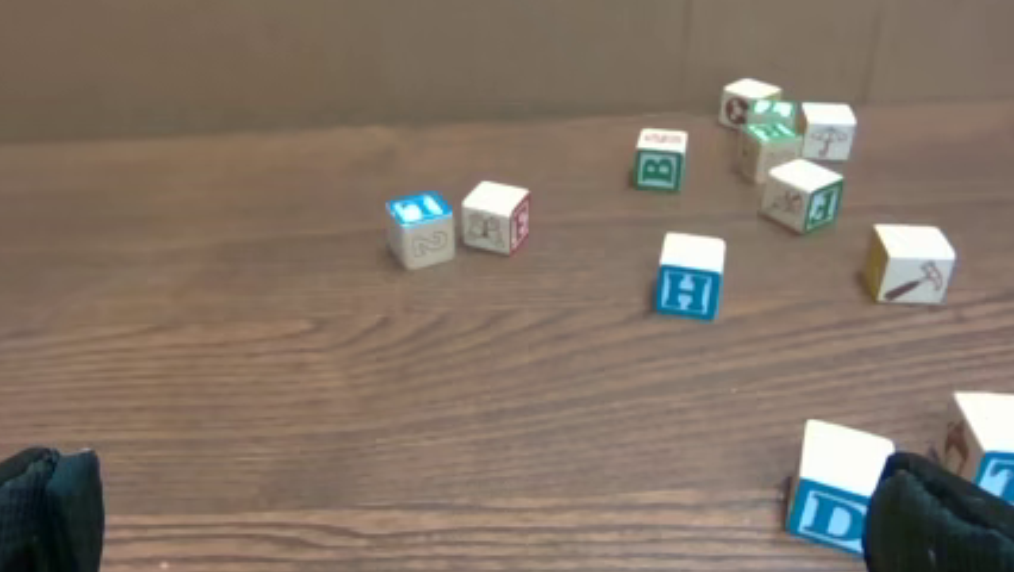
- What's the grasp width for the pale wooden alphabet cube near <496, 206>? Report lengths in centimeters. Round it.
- In reality, the pale wooden alphabet cube near <496, 206> is 4 centimetres wide.
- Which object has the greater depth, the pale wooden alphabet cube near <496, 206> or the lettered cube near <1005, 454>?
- Between the lettered cube near <1005, 454> and the pale wooden alphabet cube near <496, 206>, the one that lies farther from the camera is the pale wooden alphabet cube.
